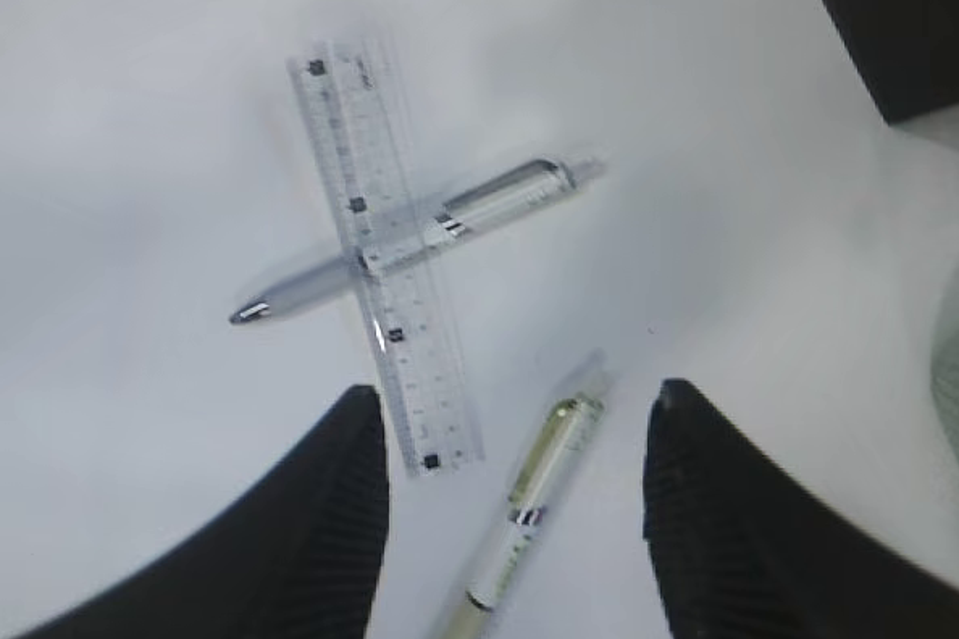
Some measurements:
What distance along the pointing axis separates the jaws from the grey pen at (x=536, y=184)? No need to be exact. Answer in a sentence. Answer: Ignoring sideways offset, the grey pen at (x=536, y=184) is ahead of the fingertips along the gripper's pointing direction by 18 centimeters.
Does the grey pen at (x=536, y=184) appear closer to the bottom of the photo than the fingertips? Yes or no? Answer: No.
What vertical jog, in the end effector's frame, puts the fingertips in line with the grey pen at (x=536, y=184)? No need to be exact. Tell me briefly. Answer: You'd move 3 centimeters down.
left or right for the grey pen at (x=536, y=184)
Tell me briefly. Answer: The grey pen at (x=536, y=184) lies to the gripper's right.
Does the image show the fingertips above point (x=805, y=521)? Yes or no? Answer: Yes.
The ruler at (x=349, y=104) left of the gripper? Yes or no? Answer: yes
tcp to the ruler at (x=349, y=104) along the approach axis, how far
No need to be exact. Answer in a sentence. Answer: The axial distance from the jaws to the ruler at (x=349, y=104) is 19 centimeters.
